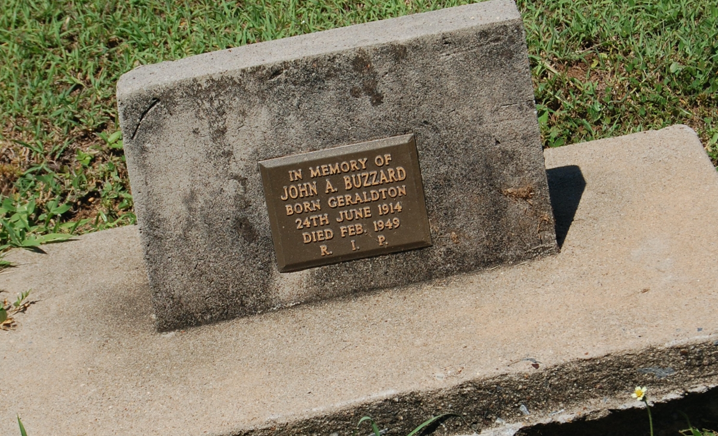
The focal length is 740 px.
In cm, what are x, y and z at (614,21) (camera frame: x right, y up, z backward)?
(143, 110, -414)

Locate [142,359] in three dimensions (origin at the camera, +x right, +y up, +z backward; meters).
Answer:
(-0.78, -0.51, -2.66)

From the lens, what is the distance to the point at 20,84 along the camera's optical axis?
14.1 ft

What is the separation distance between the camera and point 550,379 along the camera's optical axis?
7.53 ft

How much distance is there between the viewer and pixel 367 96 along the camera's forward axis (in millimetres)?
2591

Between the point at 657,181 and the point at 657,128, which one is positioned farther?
the point at 657,128

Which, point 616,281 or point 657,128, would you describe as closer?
point 616,281

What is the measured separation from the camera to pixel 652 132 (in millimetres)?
3351

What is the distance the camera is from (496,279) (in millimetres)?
2718

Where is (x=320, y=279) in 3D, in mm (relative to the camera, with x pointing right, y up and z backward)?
(-145, -230, -2774)

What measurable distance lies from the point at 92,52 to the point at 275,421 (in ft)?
9.74

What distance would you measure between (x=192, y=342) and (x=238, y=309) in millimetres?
207

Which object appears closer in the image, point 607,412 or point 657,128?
point 607,412

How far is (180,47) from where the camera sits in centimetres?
430

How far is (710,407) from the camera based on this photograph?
2.38 m

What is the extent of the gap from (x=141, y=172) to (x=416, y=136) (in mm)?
999

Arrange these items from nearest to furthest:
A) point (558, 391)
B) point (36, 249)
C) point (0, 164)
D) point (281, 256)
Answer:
point (558, 391) → point (281, 256) → point (36, 249) → point (0, 164)

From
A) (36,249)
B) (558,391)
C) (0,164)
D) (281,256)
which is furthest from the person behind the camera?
(0,164)

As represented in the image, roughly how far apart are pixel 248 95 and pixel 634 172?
1655 millimetres

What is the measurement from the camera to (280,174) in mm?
2669

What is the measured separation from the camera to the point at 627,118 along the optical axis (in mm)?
3885

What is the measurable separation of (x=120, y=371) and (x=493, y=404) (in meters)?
1.30

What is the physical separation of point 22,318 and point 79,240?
578mm
